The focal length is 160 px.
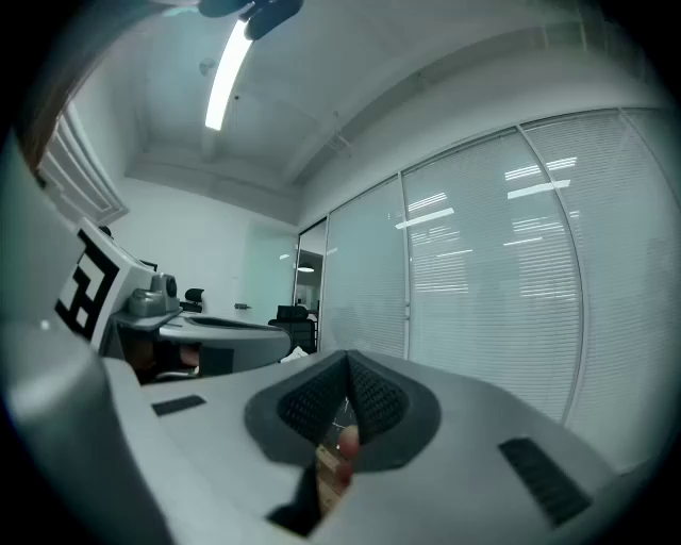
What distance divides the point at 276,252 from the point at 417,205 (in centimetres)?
222.1

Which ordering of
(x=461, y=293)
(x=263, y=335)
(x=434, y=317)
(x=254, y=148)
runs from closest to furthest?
1. (x=263, y=335)
2. (x=461, y=293)
3. (x=434, y=317)
4. (x=254, y=148)

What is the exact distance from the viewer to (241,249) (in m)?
2.198

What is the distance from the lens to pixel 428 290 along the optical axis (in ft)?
3.356

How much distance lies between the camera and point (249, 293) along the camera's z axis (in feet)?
7.209

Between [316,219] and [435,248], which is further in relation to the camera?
[316,219]

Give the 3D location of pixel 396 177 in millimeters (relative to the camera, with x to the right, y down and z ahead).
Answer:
(495, -905, 1373)

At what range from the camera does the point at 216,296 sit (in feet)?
6.239

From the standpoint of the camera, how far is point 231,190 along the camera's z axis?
7.098ft

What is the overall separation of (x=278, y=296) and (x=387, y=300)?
1.881m

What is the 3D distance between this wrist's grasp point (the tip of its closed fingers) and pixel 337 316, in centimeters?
161.5

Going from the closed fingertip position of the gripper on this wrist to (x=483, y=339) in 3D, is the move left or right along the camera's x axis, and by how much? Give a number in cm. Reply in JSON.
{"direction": "right", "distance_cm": 80.0}

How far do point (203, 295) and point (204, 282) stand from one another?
0.180 m

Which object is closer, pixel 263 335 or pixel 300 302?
pixel 263 335

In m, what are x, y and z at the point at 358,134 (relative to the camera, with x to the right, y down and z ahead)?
(0.197, -2.041, 1.960)

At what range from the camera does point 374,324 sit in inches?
51.64

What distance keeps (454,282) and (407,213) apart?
0.677 m

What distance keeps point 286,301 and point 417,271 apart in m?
2.138

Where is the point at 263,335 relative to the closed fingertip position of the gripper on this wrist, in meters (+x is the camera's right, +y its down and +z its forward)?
(-0.054, -0.005, 0.001)

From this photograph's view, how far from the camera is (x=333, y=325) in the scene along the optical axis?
168.6cm

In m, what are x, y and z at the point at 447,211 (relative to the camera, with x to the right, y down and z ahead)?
(0.730, -0.427, 0.988)

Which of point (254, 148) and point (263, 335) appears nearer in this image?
point (263, 335)

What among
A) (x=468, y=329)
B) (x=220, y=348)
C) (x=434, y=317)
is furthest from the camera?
(x=434, y=317)

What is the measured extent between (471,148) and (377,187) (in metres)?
0.944

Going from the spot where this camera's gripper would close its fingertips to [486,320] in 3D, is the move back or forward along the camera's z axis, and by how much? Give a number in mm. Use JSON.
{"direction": "forward", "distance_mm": 606}

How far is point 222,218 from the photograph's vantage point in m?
2.064

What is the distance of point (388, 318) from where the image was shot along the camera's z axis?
1.217m
